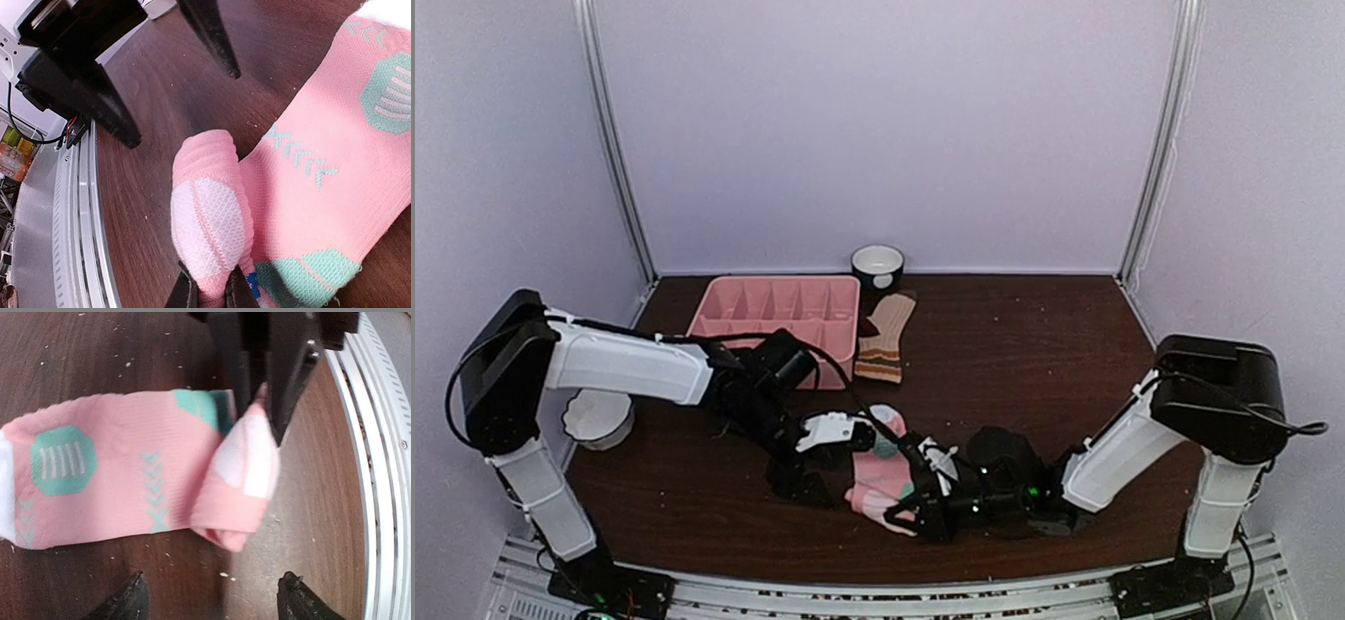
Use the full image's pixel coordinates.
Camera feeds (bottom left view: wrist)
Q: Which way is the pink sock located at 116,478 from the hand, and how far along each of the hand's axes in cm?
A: left: 6, up: 3, forward: 4
